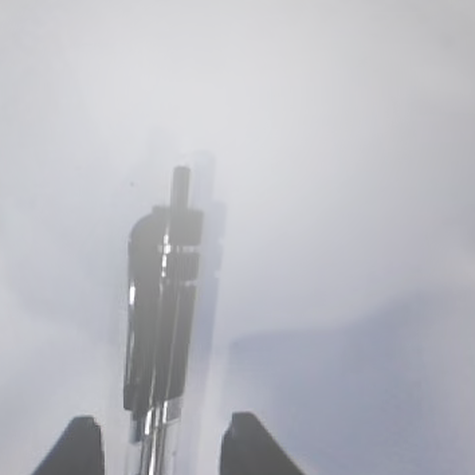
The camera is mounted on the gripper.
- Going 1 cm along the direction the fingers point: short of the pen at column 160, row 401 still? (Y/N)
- Y
